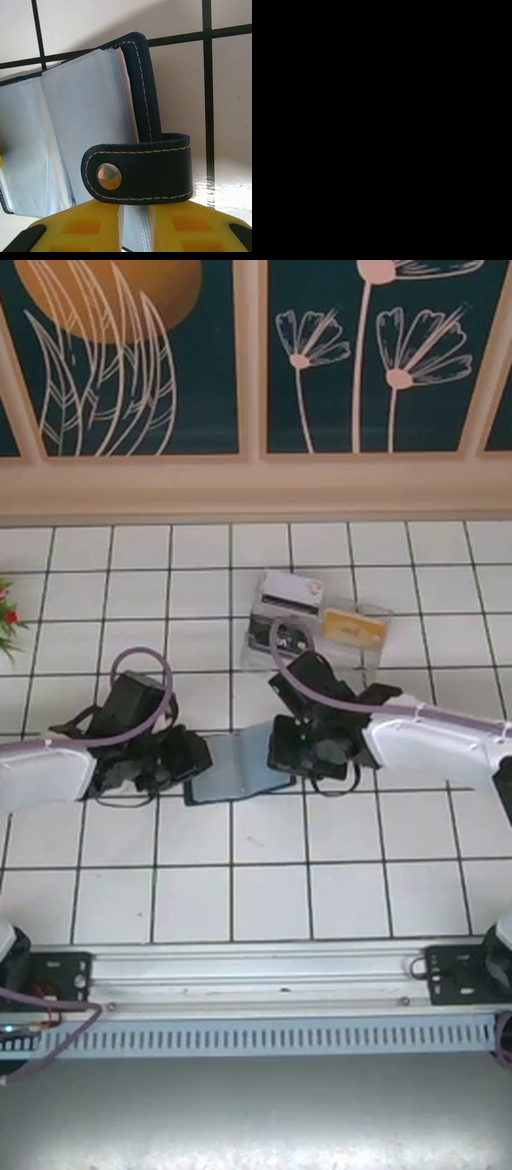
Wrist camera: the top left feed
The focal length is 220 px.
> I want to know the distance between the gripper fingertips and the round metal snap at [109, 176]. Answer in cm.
3.1
